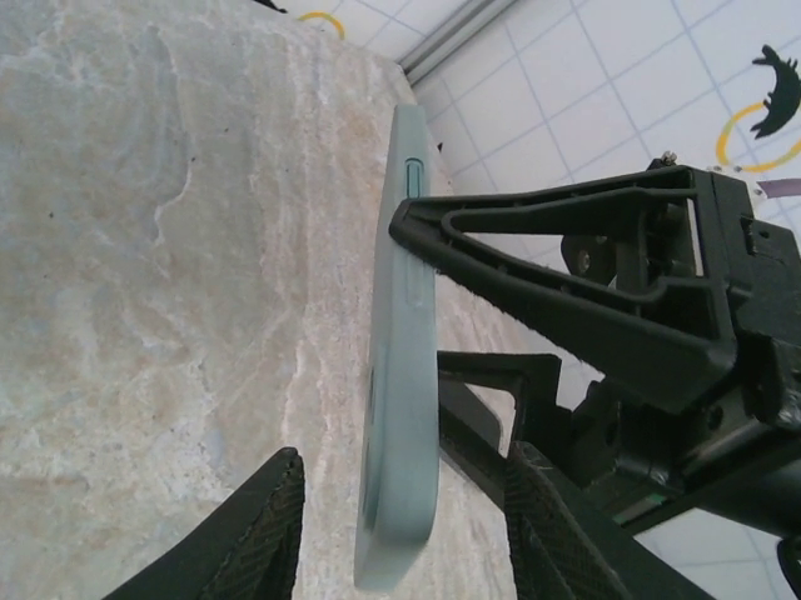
Query: how much to move the arm left or right and up or down so it lines up with the case located at x=403, y=375
Give it in cm. Number only. Use signs: + is left and up.
Result: 0.0, 1.1
Query: What's the forward offset of the case located at x=403, y=375 from the fingertips along the tool axis in cm? Number only.
Result: 1.6
